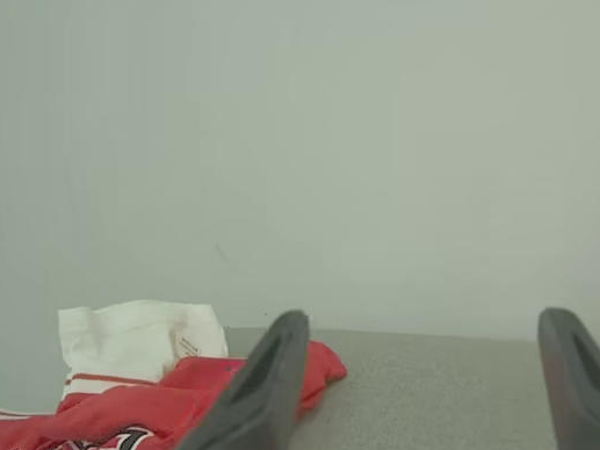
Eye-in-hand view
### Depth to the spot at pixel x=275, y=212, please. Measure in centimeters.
Estimated at 68.9 cm.

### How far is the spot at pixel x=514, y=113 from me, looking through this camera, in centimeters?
I'd say 59.2 cm.

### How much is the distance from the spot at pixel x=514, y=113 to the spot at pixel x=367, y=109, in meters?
Somewhere around 0.159 m.

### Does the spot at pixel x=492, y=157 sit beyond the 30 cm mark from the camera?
Yes.

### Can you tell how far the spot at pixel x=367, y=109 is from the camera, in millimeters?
636 mm from the camera.

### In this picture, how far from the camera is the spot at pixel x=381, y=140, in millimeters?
Approximately 639 mm.

